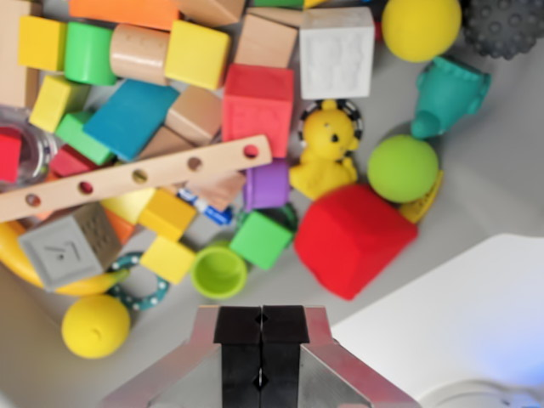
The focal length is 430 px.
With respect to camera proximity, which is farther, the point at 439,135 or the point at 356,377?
the point at 439,135

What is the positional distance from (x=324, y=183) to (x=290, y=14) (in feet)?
0.484

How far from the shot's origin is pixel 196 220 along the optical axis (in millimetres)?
440

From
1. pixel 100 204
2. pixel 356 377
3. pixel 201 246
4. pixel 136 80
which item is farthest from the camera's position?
pixel 201 246

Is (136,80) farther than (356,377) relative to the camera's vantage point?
Yes

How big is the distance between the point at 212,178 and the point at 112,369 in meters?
0.226

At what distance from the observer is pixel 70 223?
0.370 meters

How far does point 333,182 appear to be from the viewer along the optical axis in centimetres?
39.9

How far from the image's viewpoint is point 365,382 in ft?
0.277

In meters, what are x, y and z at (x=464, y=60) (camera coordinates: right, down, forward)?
(0.170, -0.131, 0.395)

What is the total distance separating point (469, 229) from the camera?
38.4cm

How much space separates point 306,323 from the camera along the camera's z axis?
10.8 centimetres

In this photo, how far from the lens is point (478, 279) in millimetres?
460

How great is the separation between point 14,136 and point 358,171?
317mm

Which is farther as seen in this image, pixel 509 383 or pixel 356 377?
pixel 509 383

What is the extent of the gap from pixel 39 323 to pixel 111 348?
8.5 cm

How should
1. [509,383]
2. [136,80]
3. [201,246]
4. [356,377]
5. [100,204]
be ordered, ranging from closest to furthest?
[356,377]
[136,80]
[100,204]
[201,246]
[509,383]

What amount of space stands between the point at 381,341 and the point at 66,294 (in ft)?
1.127

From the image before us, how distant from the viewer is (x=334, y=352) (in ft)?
0.313

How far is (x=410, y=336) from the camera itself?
1.579 ft

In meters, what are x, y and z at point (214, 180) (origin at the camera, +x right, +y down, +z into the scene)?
(-0.059, -0.023, 0.400)

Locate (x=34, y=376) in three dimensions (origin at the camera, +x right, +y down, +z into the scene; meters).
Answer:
(-0.232, 0.163, 0.413)

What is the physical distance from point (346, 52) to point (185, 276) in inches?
10.82
